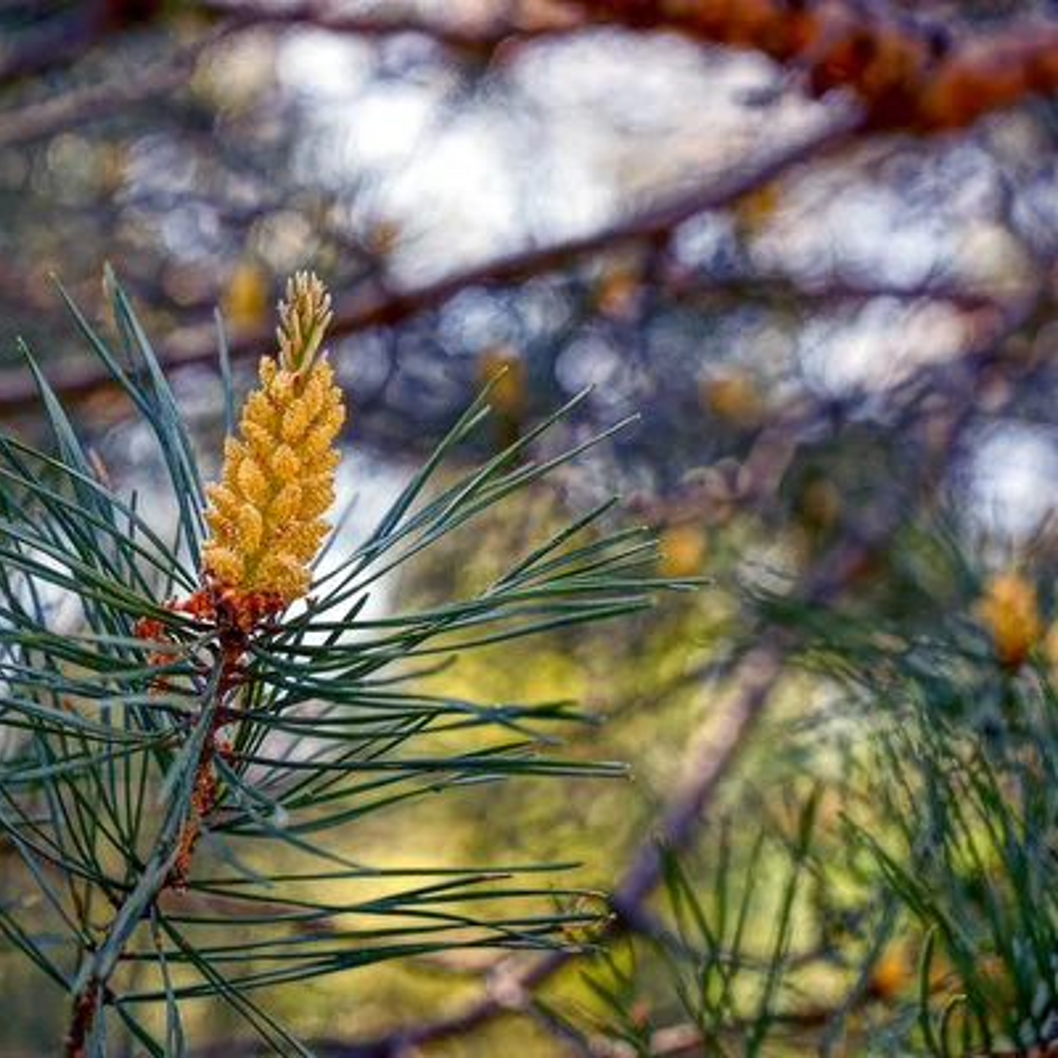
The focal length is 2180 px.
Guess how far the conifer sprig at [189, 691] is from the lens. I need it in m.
0.288 m

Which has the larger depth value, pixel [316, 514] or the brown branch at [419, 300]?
the brown branch at [419, 300]

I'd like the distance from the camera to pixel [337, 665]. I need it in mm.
273 mm

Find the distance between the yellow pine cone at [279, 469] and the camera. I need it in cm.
27.5 cm

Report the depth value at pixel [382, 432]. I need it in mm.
744 mm

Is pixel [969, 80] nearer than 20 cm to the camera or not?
no

